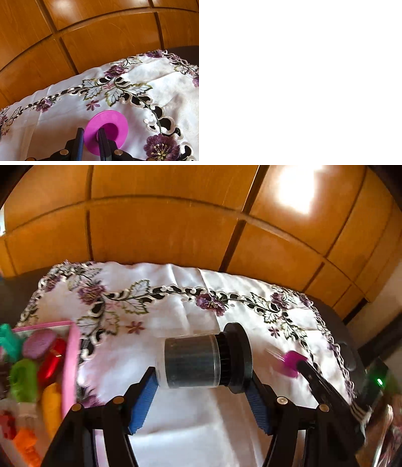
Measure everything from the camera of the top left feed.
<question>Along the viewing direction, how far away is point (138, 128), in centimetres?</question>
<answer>13 centimetres</answer>
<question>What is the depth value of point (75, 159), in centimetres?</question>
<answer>6 centimetres</answer>
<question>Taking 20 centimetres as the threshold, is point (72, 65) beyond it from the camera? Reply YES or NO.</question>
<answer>YES</answer>
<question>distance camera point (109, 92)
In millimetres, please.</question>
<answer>223 millimetres</answer>
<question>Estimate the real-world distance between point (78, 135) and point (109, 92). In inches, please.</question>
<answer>6 inches</answer>
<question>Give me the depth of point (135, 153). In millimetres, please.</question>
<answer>103 millimetres</answer>
